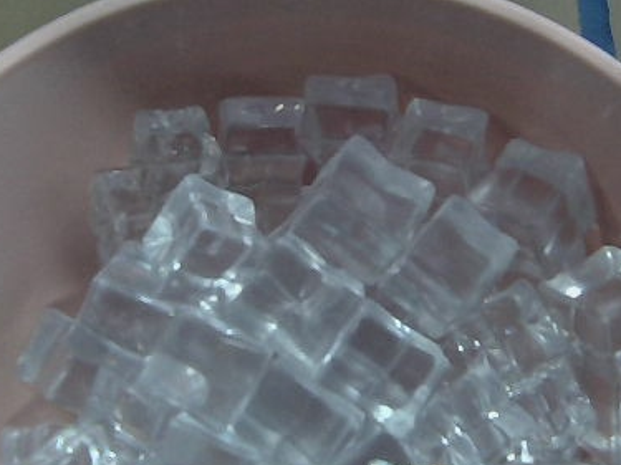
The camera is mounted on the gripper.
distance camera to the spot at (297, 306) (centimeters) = 18.0
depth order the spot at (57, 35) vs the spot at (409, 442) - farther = spot at (409, 442)
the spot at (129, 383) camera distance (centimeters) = 18.5
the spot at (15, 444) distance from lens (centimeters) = 20.0
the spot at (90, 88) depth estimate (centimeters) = 16.4
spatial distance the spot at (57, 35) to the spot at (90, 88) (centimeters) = 2.1
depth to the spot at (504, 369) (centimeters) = 18.1
